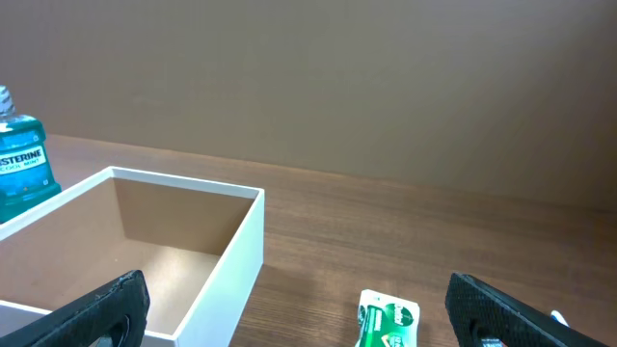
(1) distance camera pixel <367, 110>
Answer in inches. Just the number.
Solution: 22.7
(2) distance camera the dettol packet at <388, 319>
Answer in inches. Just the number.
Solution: 11.0
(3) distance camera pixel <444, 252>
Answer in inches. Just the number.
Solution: 16.8
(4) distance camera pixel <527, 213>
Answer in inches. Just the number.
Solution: 21.4
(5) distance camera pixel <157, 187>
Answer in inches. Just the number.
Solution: 13.9
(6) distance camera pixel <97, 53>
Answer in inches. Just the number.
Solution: 24.2
